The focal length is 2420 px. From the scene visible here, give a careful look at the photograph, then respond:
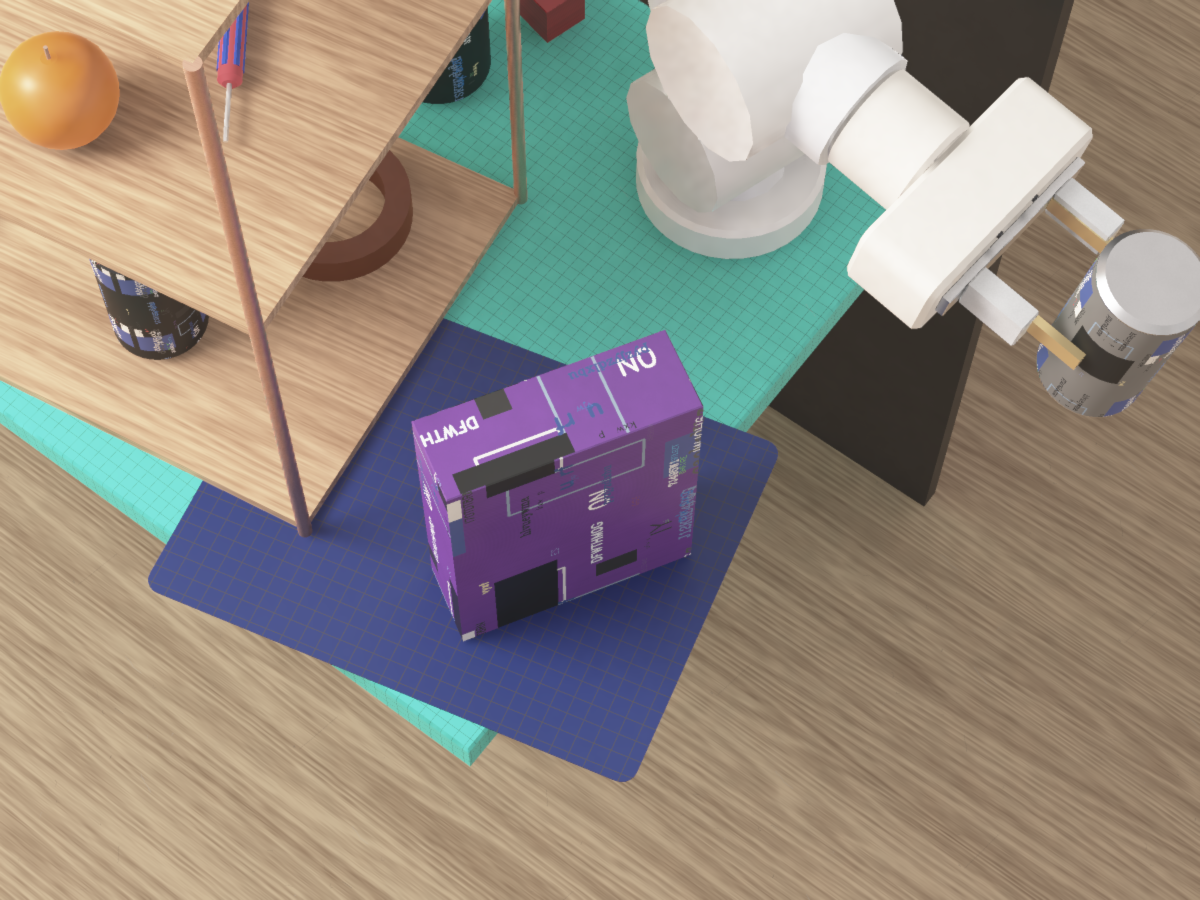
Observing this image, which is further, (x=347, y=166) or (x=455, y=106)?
(x=455, y=106)

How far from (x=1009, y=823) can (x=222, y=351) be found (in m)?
0.990

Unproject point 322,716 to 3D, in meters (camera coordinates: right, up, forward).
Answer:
(-0.269, -0.259, 2.351)

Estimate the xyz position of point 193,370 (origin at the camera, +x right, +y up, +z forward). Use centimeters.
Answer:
(-28.2, 5.5, 168.4)

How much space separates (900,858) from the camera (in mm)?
2287

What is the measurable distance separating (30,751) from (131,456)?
763mm

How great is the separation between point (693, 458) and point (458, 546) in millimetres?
156

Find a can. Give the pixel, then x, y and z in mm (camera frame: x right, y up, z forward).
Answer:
(1124,322), at (289, 70, 1336)

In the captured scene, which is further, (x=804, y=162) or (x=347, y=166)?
(x=804, y=162)

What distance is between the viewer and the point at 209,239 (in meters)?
1.430

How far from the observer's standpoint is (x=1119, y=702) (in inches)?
92.95

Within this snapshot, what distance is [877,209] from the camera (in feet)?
5.772

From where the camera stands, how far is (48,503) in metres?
2.457

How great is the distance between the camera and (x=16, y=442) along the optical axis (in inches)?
97.97

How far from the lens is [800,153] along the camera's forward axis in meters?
1.688

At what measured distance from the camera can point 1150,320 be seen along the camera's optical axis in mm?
1334

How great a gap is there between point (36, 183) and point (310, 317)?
0.296 metres

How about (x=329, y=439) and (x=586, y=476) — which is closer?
(x=586, y=476)
